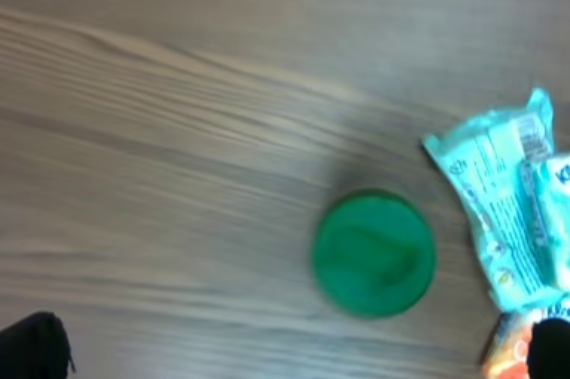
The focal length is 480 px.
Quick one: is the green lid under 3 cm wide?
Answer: no
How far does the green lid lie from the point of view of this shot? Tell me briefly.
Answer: That's 25.4 cm.
